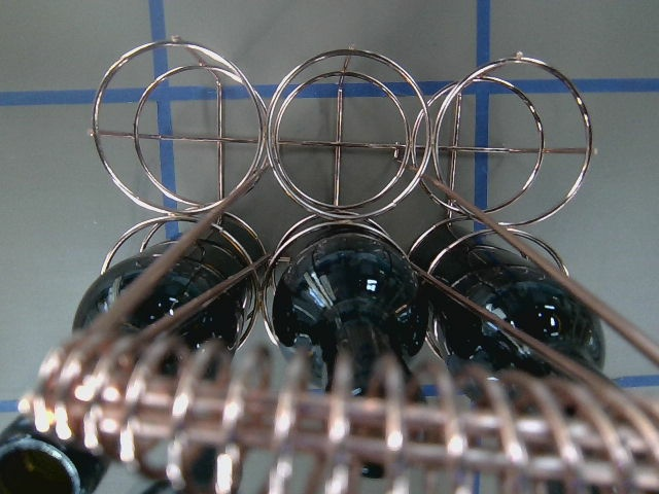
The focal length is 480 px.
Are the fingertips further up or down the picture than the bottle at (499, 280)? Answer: down
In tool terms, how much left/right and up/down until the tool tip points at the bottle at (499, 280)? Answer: 6.2 centimeters right, then 3.9 centimeters up
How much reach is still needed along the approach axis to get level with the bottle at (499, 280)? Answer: 5.5 centimeters
